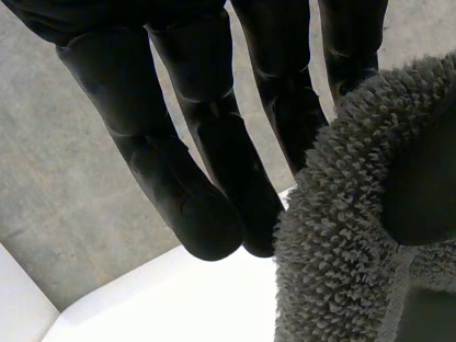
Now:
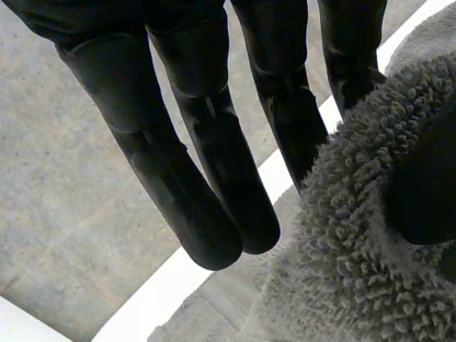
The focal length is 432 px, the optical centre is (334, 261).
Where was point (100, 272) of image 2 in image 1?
[97, 248]
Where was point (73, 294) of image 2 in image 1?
[67, 260]
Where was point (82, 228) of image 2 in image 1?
[95, 205]
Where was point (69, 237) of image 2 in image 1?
[80, 209]
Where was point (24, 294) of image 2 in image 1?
[22, 247]
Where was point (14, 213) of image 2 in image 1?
[40, 174]
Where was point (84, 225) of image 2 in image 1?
[98, 203]
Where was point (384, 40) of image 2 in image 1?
hidden
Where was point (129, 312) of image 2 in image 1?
[112, 293]
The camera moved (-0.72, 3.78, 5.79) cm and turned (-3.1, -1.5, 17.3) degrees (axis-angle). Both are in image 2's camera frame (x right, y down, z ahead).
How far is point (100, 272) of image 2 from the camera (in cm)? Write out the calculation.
In image 1: (97, 248)
Lens distortion: small
Corrected for the turn = (97, 248) rotated by (3.1, 1.5, -17.3) degrees = (115, 294)
Disparity in y = 294 - 272 = 22 px
Pixels from centre = 294 - 261 = 33 px
Depth = (focal length * move down - pixels from centre * move ahead) / disparity = (432 * 3.78 - 33 * 5.79) / 22 = (1632.96 - 191.07) / 22 = 1441.89 / 22 = 65.5 cm
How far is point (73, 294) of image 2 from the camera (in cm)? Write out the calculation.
In image 1: (67, 260)
Lens distortion: small
Corrected for the turn = (67, 260) rotated by (3.1, 1.5, -17.3) degrees = (91, 314)
Disparity in y = 314 - 294 = 20 px
Pixels from centre = 314 - 261 = 53 px
Depth = (focal length * move down - pixels from centre * move ahead) / disparity = (432 * 3.78 - 53 * 5.79) / 20 = (1632.96 - 306.87) / 20 = 1326.09 / 20 = 66.3 cm
